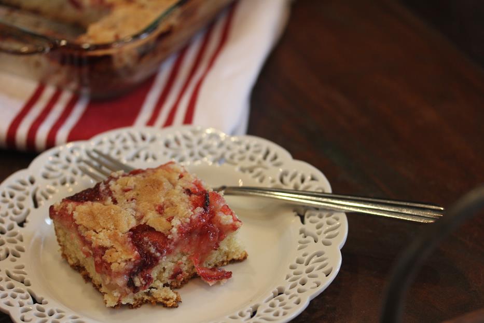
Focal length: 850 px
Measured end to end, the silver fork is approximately 17.5 centimetres.
